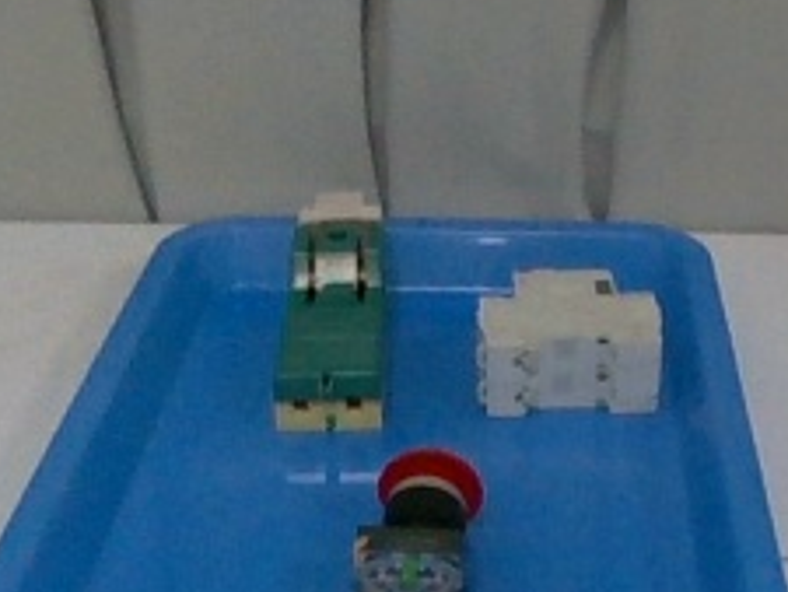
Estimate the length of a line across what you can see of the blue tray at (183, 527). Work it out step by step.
Physical size ≈ 26.4 cm
Edge pixels: (39, 467), (761, 480)
Size in the image = √((761 − 39)² + (480 − 467)²) = 722 px
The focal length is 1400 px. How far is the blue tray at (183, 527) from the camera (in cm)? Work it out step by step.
Depth = focal length × physical size ÷ size in the image = 1400 × 26.4 ÷ 722 = 51.2 cm
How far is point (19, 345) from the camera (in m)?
0.64
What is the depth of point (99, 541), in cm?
51.5
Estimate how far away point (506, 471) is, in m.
0.56
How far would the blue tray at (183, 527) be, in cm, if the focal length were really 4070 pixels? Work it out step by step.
Depth = focal length × physical size ÷ size in the image = 4070 × 26.4 ÷ 722 = 148.8 cm
